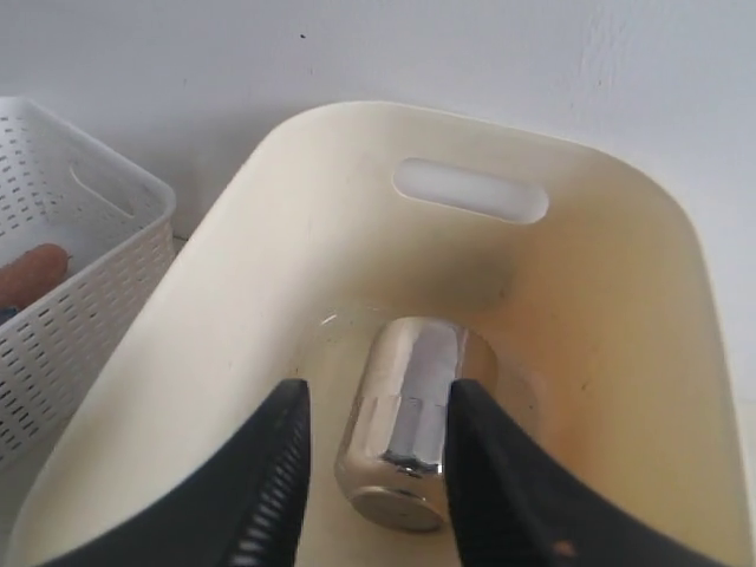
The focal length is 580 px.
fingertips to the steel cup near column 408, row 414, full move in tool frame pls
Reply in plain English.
In the end effector's own frame, reaching the steel cup near column 408, row 414 takes a move of 0.5 in right, 3.0 in down and 4.4 in forward.

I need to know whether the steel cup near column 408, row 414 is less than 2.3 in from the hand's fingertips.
no

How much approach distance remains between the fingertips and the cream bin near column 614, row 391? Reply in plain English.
Estimated 4.5 in.

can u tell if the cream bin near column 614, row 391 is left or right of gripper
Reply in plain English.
It's right for the cream bin near column 614, row 391.

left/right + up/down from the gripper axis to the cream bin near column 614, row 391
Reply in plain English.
Move the gripper 4.0 in right and 2.7 in down.

